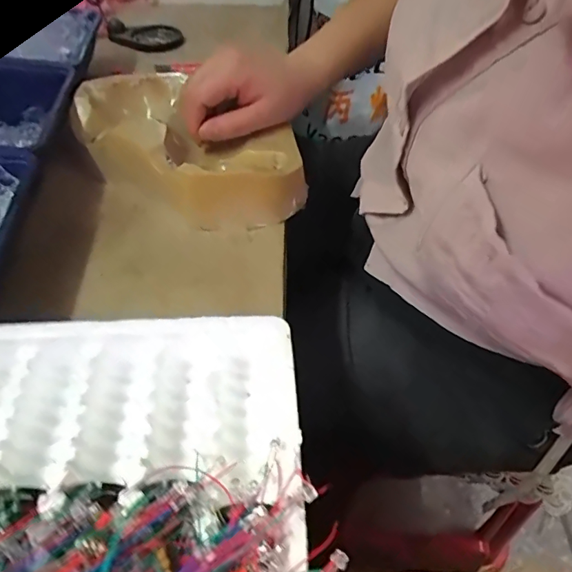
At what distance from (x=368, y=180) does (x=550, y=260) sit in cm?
19.9

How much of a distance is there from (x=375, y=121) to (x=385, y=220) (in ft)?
2.550

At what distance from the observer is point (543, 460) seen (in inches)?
14.61

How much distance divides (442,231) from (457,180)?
31 mm

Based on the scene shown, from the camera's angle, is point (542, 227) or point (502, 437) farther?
point (502, 437)

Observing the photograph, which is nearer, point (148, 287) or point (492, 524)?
point (148, 287)

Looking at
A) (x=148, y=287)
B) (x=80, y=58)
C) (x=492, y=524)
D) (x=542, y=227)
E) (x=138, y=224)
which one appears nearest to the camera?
(x=542, y=227)

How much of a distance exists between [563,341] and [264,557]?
0.149 metres

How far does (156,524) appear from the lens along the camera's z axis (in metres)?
0.189

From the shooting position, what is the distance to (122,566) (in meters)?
0.176

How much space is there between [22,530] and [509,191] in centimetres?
24.0

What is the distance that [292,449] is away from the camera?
209mm

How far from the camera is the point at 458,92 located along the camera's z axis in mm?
217

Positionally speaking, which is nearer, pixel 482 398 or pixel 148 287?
pixel 148 287

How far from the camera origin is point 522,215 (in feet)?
0.630

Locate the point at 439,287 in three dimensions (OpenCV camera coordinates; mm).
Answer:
(94, 1, 289)

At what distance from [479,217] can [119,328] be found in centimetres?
19.2

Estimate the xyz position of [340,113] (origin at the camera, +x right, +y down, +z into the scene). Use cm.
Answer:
(11.7, -37.0, 101.4)

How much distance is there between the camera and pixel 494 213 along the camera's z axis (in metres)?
0.204

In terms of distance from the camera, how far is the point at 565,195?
176mm

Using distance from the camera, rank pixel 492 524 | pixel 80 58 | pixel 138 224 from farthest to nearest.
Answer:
pixel 492 524 → pixel 80 58 → pixel 138 224

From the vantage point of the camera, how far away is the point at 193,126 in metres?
0.374

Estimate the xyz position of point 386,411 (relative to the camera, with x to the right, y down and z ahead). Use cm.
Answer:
(7.8, 9.8, 36.9)
